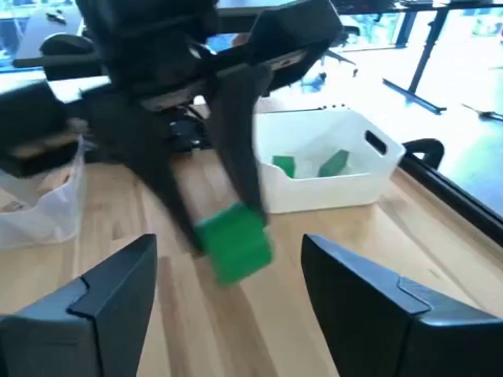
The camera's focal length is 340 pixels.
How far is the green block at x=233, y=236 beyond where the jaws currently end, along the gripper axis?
approx. 5 centimeters
